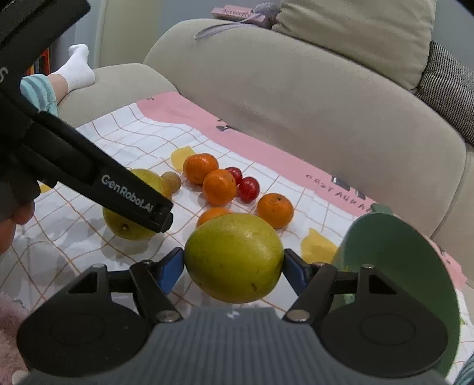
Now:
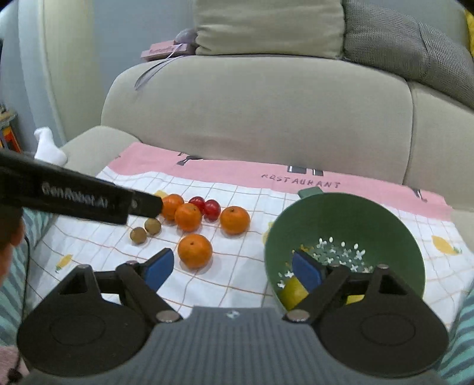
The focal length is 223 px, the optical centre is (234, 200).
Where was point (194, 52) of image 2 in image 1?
[270, 27]
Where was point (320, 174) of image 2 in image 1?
[363, 197]
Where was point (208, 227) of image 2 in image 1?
[238, 208]
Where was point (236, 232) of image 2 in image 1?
[273, 225]
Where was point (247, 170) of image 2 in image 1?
[291, 163]
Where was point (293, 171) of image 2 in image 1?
[337, 183]
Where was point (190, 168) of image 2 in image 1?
[229, 137]
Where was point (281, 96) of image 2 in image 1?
[350, 103]
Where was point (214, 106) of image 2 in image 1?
[277, 85]
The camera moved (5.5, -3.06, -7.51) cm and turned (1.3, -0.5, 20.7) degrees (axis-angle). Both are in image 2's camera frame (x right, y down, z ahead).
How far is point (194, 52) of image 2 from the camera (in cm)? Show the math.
Match in image 1: (270, 27)
Lens distortion: too large to triangulate
Depth by eye: about 59.3 cm
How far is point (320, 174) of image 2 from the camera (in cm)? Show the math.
Match in image 1: (363, 197)
Lens distortion: too large to triangulate
Depth by eye: about 47.4 cm
